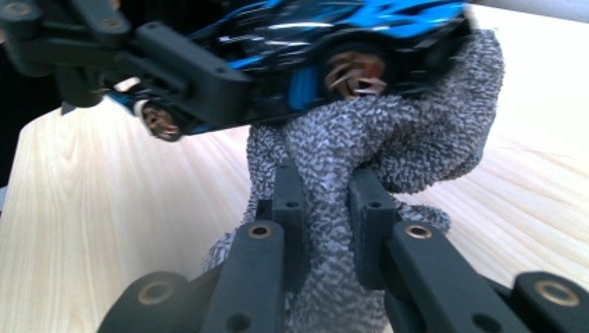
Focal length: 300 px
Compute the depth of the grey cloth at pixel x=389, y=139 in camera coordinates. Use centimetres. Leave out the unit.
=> 9.2
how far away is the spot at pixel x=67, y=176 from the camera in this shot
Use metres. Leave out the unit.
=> 0.331
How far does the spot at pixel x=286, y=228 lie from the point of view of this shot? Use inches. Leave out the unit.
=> 3.0
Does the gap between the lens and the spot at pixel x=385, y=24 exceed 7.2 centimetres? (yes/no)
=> yes
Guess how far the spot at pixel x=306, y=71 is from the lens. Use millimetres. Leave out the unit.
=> 99
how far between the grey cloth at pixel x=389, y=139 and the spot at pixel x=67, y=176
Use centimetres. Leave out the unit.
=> 36.8
